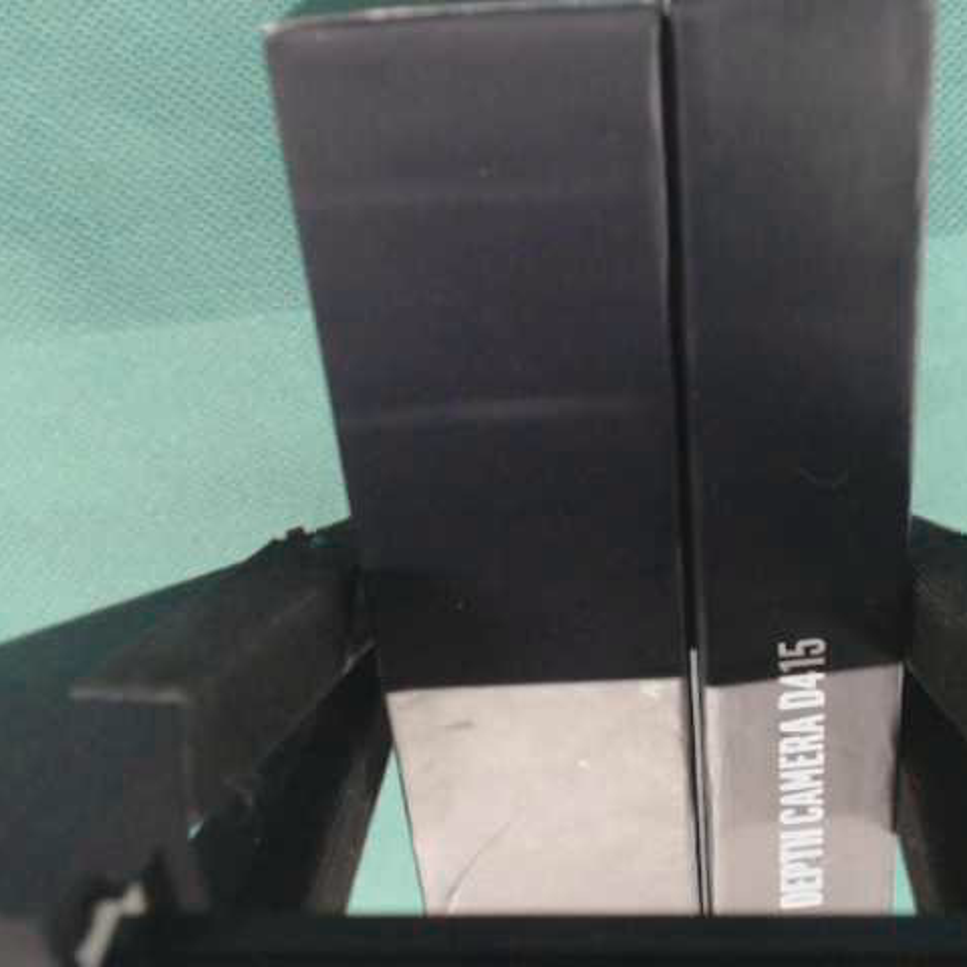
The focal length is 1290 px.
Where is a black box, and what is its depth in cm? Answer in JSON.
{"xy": [474, 150], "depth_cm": 10.3}
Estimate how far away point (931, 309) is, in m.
0.21
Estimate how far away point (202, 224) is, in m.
0.19
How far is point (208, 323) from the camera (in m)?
0.20
